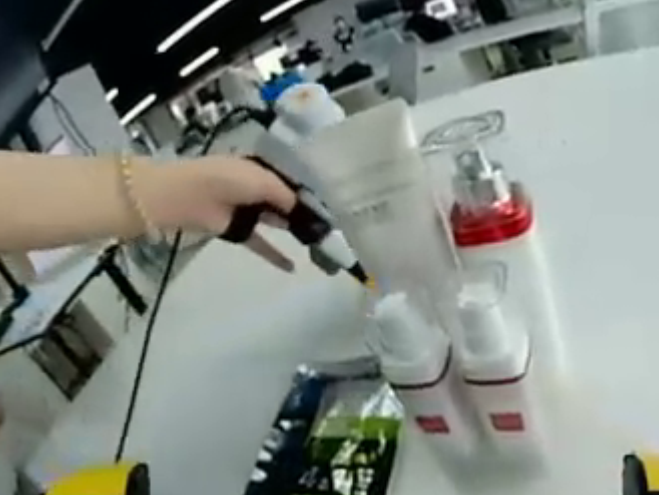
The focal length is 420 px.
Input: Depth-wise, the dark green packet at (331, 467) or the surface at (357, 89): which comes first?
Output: dark green packet at (331, 467)
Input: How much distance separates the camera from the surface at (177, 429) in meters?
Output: 0.38
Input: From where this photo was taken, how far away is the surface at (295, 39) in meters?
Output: 5.20
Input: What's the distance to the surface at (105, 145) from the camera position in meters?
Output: 3.92
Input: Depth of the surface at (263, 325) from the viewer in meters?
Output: 0.48
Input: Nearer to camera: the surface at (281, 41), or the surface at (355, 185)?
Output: surface at (355, 185)
